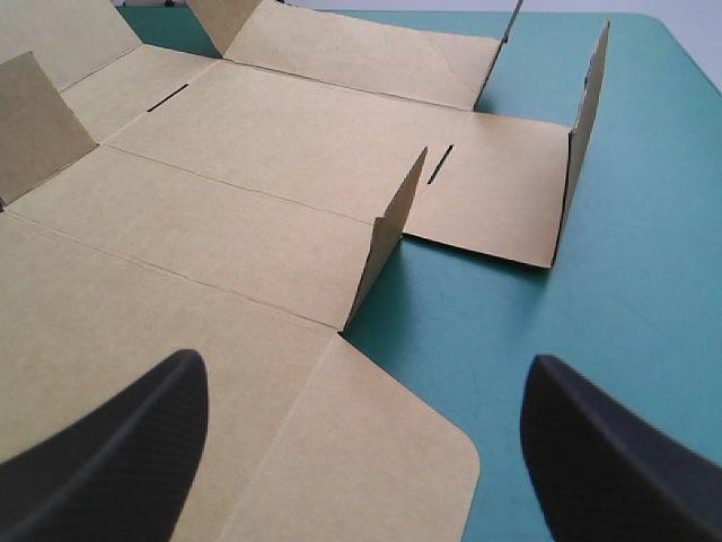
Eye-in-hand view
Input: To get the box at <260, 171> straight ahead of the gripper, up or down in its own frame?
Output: Down.
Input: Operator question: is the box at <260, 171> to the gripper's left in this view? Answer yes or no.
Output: Yes.
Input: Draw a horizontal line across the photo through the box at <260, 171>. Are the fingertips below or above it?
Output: Below.
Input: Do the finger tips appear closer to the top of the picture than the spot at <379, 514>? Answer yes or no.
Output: Yes.
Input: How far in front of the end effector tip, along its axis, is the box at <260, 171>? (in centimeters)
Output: Around 34.1 cm.
